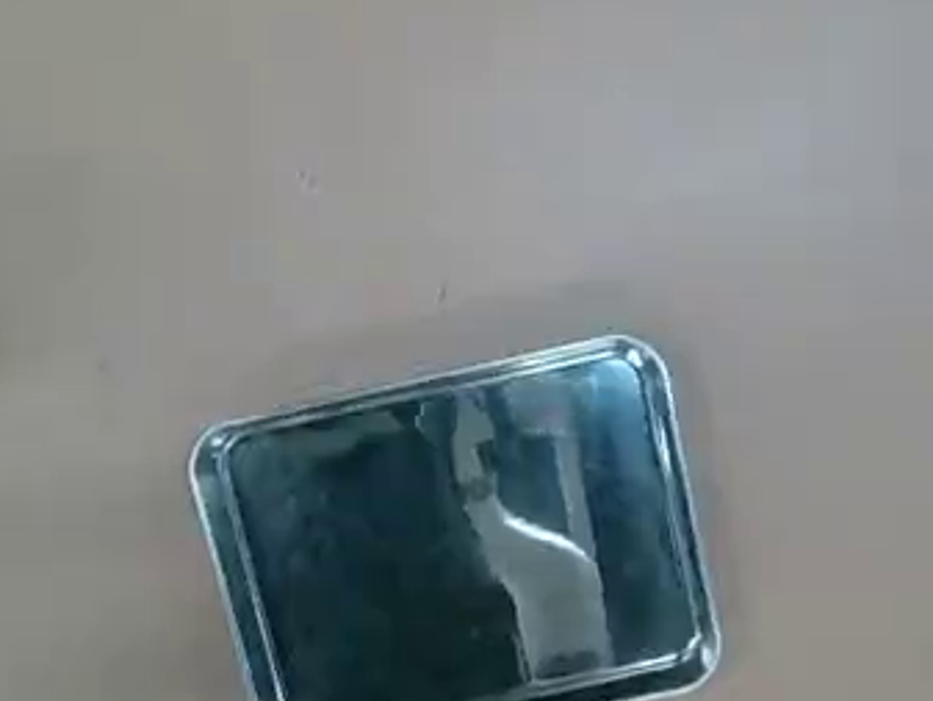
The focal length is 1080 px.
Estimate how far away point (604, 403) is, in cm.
58.9
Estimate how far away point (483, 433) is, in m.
0.590
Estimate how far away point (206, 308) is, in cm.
59.1
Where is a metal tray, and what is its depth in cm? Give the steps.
Location: (458, 552)
Opposite edges: (229, 603), (689, 504)
Size in the image = sqrt((689 - 229)^2 + (603 - 504)^2) = 471 px
Actual size ≈ 26.4 cm
Depth = focal length * actual size / size in the image = 1080 * 26.4 / 471 = 60.5 cm
